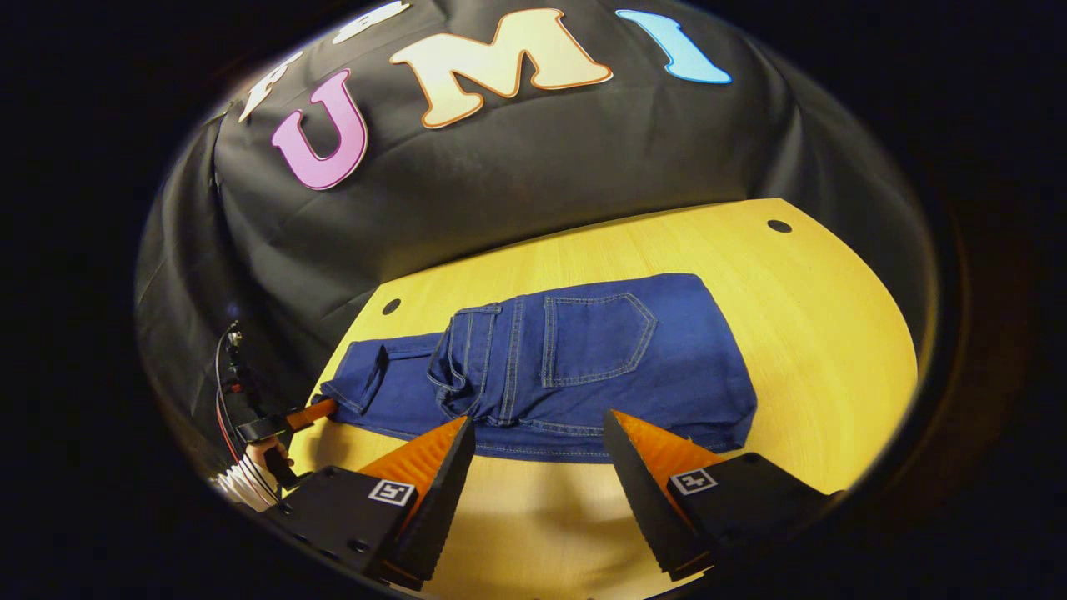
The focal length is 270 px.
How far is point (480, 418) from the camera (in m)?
0.26
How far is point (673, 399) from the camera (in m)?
0.20
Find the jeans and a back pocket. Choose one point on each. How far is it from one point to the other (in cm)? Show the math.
Jeans: pixel (557, 355), depth ≈ 28.7 cm
Back pocket: pixel (598, 327), depth ≈ 30.3 cm
Offset in the image plane ≈ 5.9 cm
Depth offset = 30.3 − 28.7 = 1.6 cm
Total distance = √(offset in the image plane² + depth offset²) = √(5.9² + 1.6²) = 6.1 cm
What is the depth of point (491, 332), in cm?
32.4
